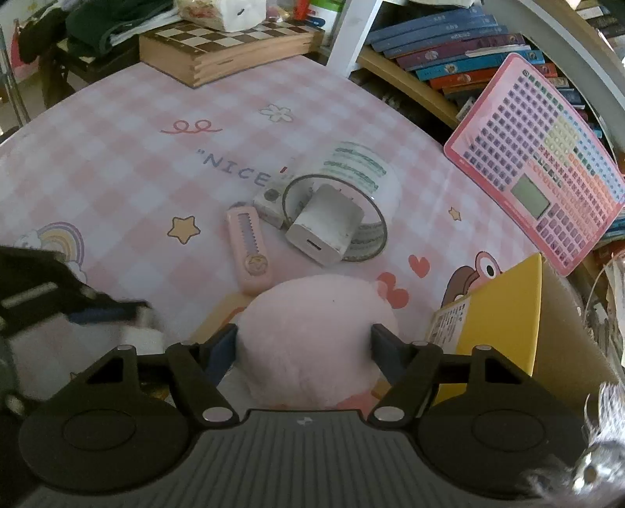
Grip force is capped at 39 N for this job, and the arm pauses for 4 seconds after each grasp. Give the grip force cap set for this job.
39 N
Which is at less depth: the round pink plush seen at [312, 312] or the tape roll seen at [351, 184]?
Of the round pink plush seen at [312, 312] and the tape roll seen at [351, 184], the camera is closer to the round pink plush.
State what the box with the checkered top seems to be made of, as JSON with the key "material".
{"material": "wood"}
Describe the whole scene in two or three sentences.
A black gripper is holding a soft, pale pink rounded object over a table with a pink and white checked cover. A roll of tape, white charger-like blocks, a small pink tool and an open yellow box lie nearby. Books on a shelf, a pink-edged panel of small colored squares and a checkered wooden box are around the edges.
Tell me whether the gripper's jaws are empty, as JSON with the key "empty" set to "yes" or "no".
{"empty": "no"}
